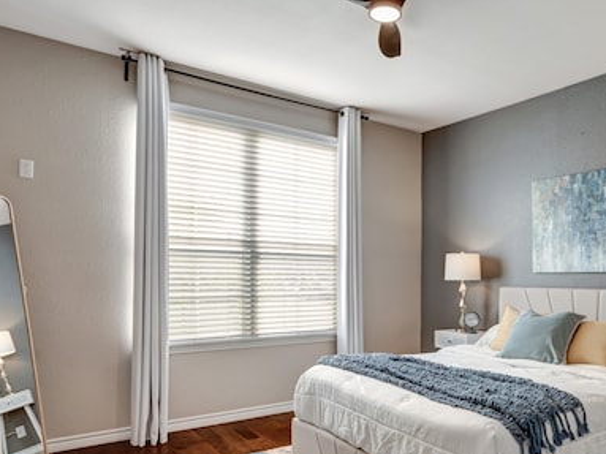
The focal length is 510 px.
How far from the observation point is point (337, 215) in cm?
494

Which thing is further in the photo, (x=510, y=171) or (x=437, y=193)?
(x=437, y=193)

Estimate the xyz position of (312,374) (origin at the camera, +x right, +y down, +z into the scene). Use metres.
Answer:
(0.07, 0.92, 3.13)

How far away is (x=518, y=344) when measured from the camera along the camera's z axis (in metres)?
3.28

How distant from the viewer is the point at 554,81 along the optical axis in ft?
13.0

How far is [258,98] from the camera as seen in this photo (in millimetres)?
4572

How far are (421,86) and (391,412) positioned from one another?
2.83 meters

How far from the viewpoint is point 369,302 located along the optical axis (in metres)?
5.14

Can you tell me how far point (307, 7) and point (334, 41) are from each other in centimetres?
47

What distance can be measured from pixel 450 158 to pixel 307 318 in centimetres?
221

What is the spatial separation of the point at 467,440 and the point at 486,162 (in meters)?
3.39

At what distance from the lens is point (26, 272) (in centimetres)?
364

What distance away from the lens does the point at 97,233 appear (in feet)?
12.7

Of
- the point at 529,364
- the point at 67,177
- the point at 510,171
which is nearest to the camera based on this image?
the point at 529,364

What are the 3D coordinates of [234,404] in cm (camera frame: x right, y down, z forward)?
(-56, 150, 431)

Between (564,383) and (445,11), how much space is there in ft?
7.33

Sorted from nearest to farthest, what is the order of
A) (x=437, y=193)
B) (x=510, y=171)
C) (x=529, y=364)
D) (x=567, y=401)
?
(x=567, y=401), (x=529, y=364), (x=510, y=171), (x=437, y=193)

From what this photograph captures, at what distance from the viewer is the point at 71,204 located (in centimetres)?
380

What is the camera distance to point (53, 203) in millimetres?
3745

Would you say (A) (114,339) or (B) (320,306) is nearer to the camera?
(A) (114,339)

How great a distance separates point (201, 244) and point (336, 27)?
1.99 m

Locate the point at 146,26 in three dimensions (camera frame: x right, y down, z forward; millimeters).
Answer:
(-979, -1277, 3494)
